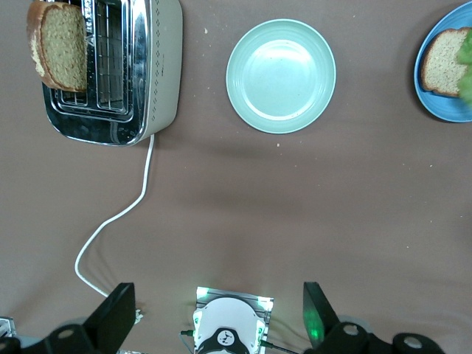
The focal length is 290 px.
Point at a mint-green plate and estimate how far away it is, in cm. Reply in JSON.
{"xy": [281, 71], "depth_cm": 53.1}
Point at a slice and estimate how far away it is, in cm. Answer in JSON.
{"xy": [56, 25], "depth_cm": 34.6}
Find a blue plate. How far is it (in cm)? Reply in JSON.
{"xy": [448, 108], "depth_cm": 52.7}
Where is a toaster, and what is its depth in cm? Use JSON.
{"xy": [128, 102], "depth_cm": 39.7}
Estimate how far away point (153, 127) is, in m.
0.454
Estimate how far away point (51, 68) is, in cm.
35.3
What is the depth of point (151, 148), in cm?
60.1
